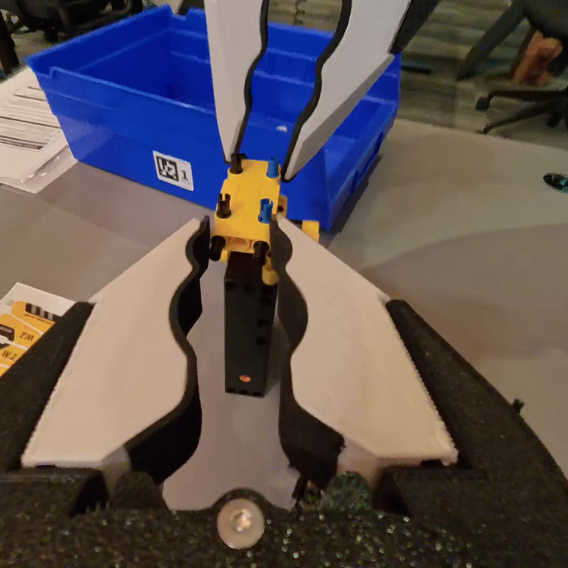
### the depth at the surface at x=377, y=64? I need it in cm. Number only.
15.2

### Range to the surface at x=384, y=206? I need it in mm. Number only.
397

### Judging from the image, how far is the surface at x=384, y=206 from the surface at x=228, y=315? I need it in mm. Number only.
251

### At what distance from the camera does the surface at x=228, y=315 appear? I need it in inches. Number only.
7.7

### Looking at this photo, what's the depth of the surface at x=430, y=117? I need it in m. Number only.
2.063

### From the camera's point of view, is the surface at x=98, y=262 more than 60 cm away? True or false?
false

